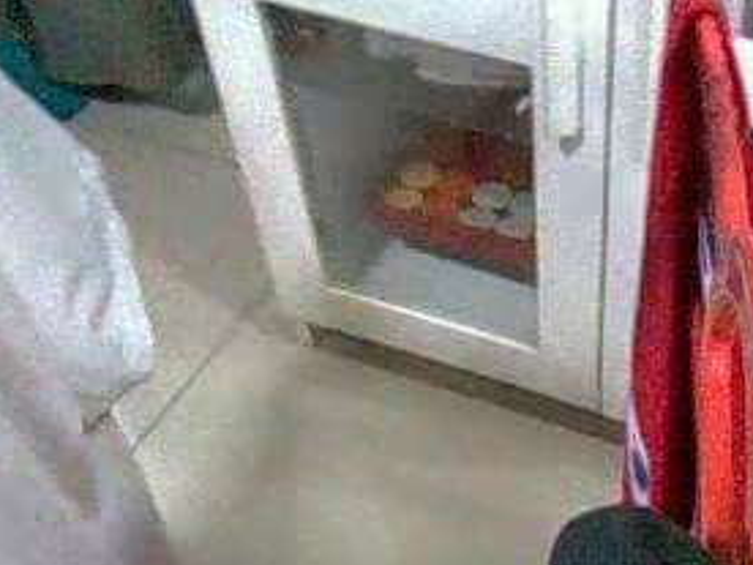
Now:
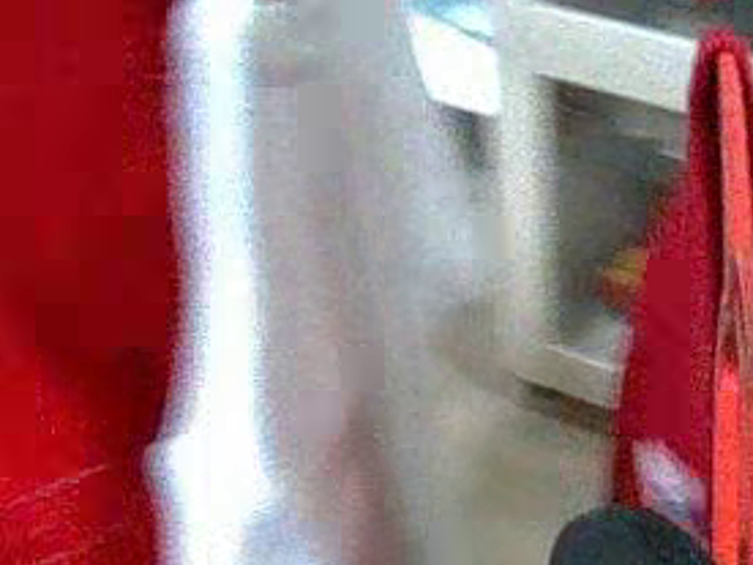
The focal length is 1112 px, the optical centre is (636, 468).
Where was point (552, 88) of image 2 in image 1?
[277, 13]
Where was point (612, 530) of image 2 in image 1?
on the gripper
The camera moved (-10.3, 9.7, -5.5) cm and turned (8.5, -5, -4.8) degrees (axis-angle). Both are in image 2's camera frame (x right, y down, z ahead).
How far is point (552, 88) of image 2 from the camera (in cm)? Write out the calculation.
Match in image 1: (277, 13)
Lens distortion: small
With the camera's turn undone = (277, 13) rotated by (-8.5, 5, 4.8) degrees = (426, 181)
Shift in x = 426 − 552 = -126 px
Pixels from centre = 426 − 636 = -210 px
Depth = (focal length × move right − pixels from centre × move ahead) ÷ shift = (1112 × (-10.3) − (-210) × (-5.5)) ÷ (-126) = (-11453.6 − 1155) ÷ (-126) = -12608.6 ÷ (-126) = 100.1 cm
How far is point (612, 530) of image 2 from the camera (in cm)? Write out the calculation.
Match in image 1: it moves with the camera, so can't triangulate
Depth ≈ 8.6 cm
